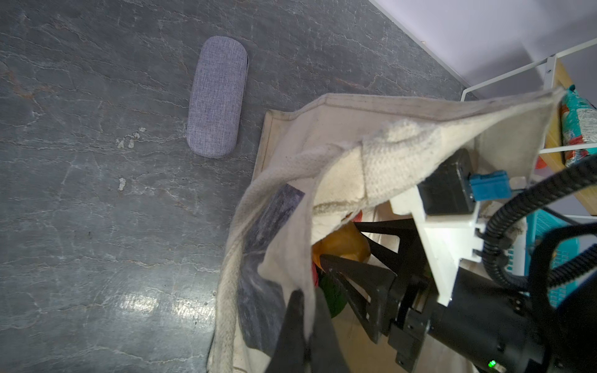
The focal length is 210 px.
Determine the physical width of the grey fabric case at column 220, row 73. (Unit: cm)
~6.4 centimeters.
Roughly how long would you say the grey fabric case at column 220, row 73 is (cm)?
~15.9 centimeters.
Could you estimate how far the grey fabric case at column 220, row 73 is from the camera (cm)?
~28.2 centimeters.
